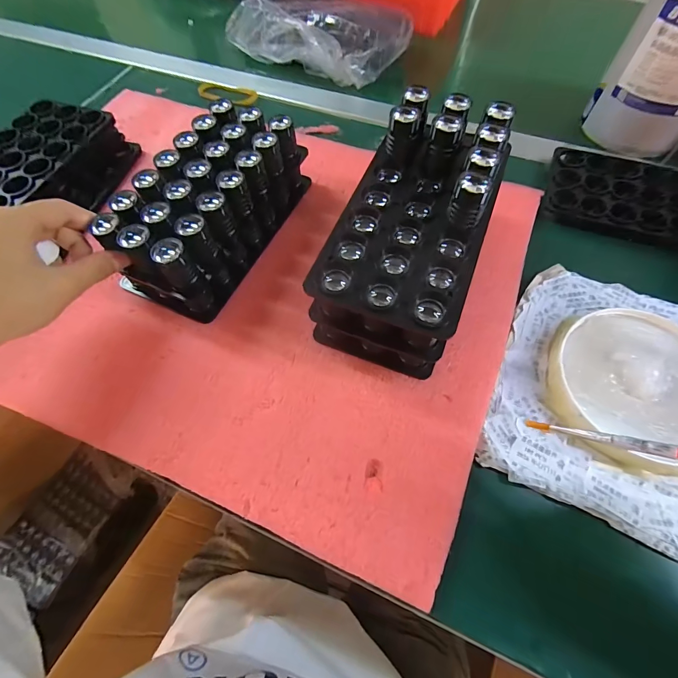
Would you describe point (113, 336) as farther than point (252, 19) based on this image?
No

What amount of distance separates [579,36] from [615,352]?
479 millimetres

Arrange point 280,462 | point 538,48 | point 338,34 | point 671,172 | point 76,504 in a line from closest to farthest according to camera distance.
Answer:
point 280,462 → point 671,172 → point 338,34 → point 538,48 → point 76,504

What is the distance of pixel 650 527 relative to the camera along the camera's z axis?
0.226 metres

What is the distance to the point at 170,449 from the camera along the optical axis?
25.2cm

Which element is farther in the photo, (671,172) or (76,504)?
(76,504)

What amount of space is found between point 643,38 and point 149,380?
1.800ft

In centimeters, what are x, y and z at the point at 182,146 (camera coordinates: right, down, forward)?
(-13.4, -16.4, 29.7)

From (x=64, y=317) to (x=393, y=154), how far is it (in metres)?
0.309

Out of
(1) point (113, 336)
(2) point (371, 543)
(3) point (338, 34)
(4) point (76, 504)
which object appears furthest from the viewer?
(4) point (76, 504)

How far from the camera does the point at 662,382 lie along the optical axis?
257 mm

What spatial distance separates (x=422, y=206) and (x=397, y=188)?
2.6 centimetres

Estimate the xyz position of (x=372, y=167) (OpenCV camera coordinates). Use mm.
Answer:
(27, -136, 277)

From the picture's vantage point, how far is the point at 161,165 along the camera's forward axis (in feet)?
0.948

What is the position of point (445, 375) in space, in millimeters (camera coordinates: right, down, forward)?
(83, 28, 270)

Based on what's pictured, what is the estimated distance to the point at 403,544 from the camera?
0.726 feet

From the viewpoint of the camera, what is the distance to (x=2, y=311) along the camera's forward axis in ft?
0.712

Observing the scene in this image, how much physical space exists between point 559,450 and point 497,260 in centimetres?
16.4

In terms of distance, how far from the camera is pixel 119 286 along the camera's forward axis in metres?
0.311

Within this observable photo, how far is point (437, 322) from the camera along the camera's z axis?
0.712 ft

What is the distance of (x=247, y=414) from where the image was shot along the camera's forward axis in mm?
262

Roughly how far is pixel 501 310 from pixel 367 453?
165 mm

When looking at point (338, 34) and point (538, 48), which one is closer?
point (338, 34)
